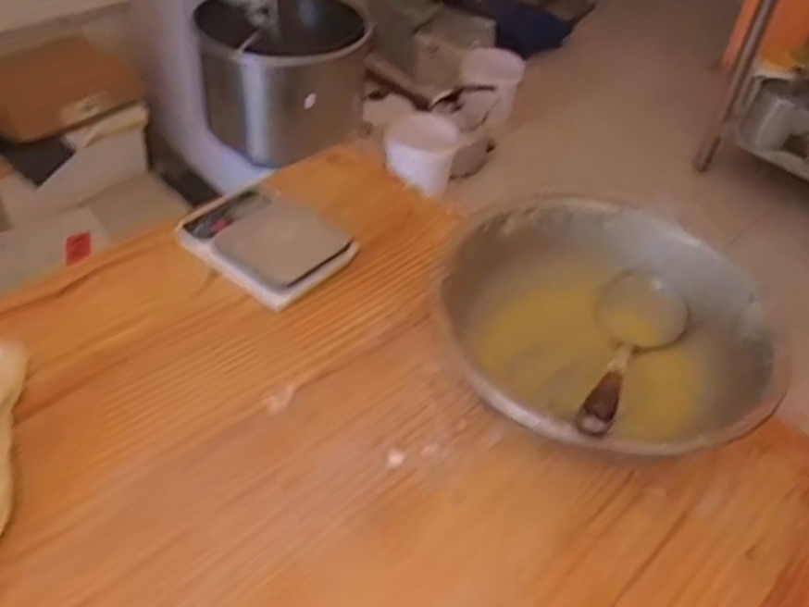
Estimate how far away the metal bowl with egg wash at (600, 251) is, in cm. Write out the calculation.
Edge pixels: (445, 331), (778, 331)
Physical size ≈ 33.6 cm
Size in pixels = 778 − 445 = 333 px
Focal length ≈ 740 px
Depth = focal length × physical size / size in pixels = 740 × 33.6 / 333 = 74.7 cm
